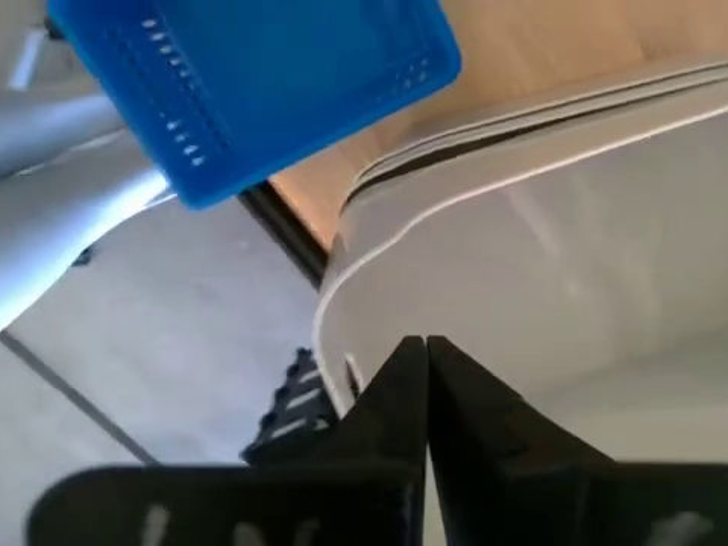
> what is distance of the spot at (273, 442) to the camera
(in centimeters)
51.8
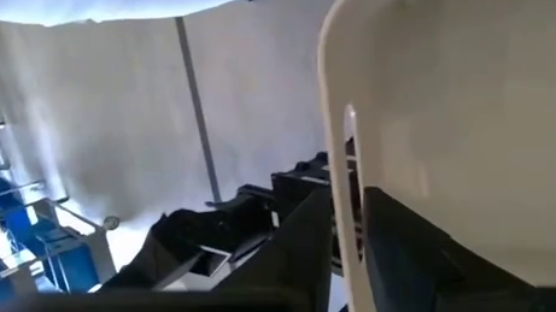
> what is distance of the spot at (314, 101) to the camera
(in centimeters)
156.9
